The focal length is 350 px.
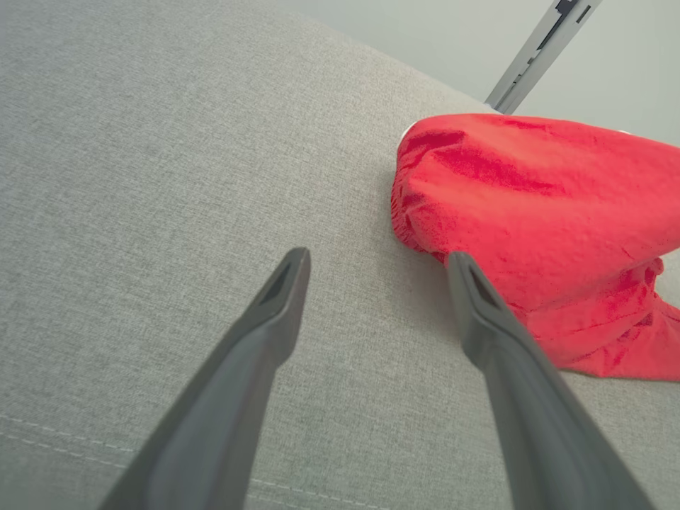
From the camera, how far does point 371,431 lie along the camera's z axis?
18.4cm

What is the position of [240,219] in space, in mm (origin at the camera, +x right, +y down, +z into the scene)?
(-60, -22, 212)

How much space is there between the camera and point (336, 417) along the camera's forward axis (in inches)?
7.15

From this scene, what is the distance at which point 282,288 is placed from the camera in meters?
0.091

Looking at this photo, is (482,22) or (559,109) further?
(559,109)

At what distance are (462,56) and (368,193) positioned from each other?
67.1 cm

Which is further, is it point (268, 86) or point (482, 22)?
point (482, 22)

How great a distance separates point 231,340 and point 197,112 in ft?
0.731

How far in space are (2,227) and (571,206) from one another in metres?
0.290

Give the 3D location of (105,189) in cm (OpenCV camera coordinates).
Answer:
(-13.0, -3.7, 19.8)

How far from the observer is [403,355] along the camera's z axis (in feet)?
0.663

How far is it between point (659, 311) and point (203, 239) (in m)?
0.339

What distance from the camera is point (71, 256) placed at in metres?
0.178

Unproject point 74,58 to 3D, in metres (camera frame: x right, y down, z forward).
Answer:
(-0.187, -0.138, 0.243)

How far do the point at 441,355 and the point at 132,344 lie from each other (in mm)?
165

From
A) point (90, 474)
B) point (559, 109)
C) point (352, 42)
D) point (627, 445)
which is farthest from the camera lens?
point (559, 109)

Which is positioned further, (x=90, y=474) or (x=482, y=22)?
(x=482, y=22)

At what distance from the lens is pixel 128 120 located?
22.6cm

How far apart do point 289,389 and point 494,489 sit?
5.10 inches

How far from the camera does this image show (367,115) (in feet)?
1.019

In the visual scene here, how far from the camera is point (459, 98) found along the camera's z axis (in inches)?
16.48

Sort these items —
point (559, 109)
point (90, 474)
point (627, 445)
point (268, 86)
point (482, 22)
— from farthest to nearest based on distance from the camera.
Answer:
1. point (559, 109)
2. point (482, 22)
3. point (268, 86)
4. point (627, 445)
5. point (90, 474)

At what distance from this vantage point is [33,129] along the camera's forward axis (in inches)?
8.01
